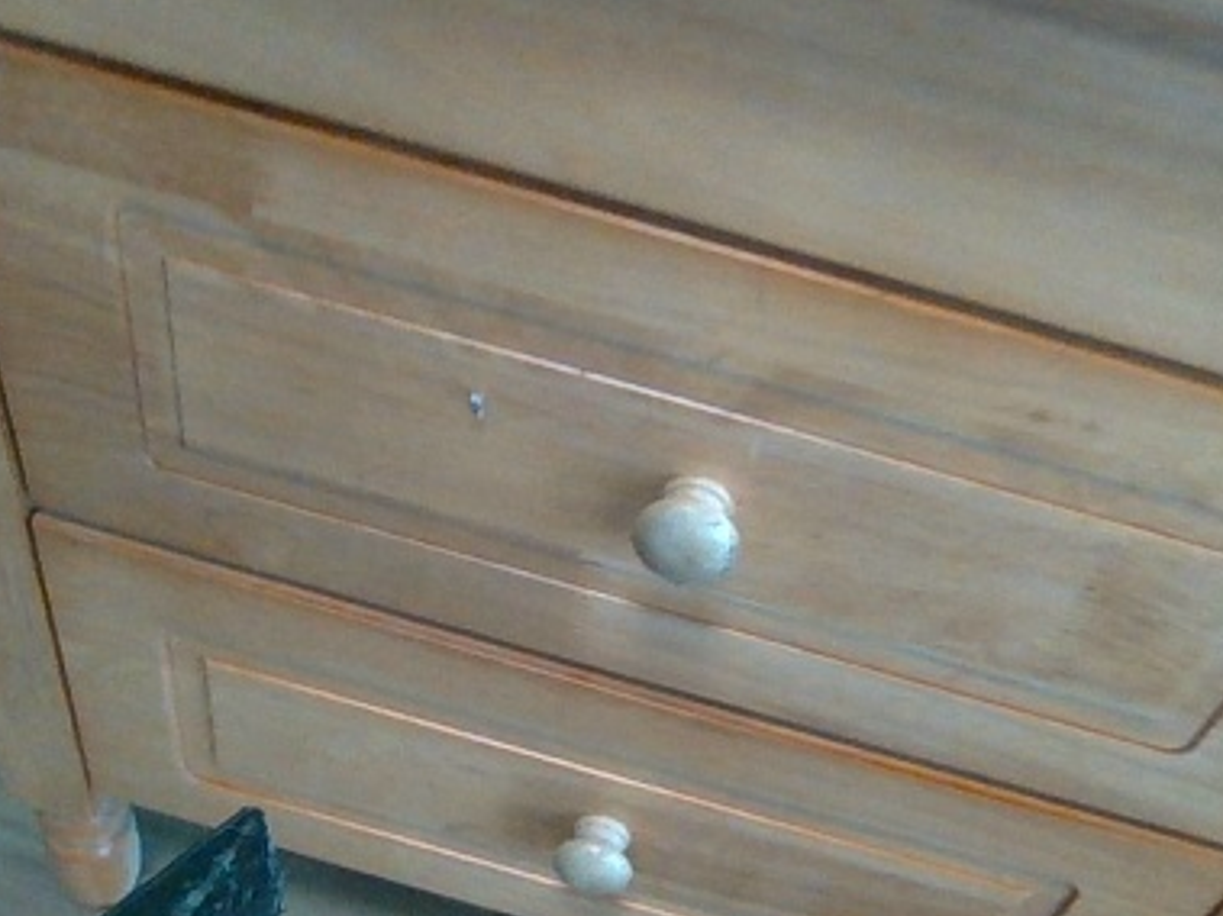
Looking at a transparency of this image from its reverse side, is the drawer located at (424, 756) to the left or right?
right
To keep the part of the drawer located at (424, 756) in view, which half of the photo should you cover, the right or left?
right
